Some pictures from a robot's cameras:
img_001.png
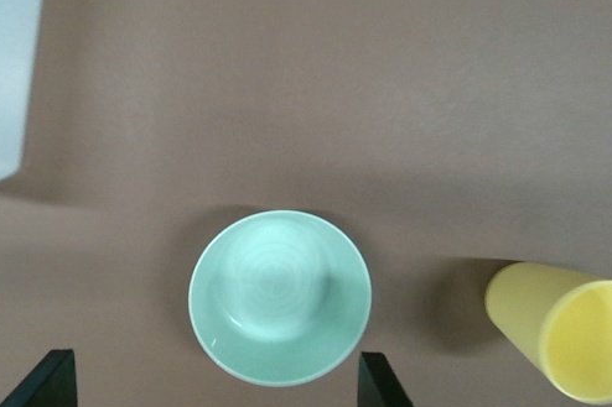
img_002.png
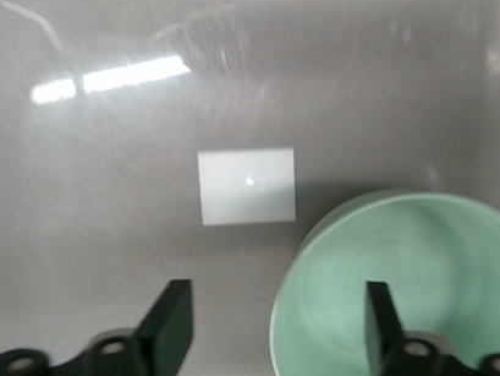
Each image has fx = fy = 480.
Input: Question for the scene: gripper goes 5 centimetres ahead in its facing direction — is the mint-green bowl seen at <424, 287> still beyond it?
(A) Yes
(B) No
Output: A
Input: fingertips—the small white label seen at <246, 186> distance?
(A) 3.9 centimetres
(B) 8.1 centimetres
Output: B
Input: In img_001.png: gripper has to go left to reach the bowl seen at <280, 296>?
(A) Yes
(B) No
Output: B
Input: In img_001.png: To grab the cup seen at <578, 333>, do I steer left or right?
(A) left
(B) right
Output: B
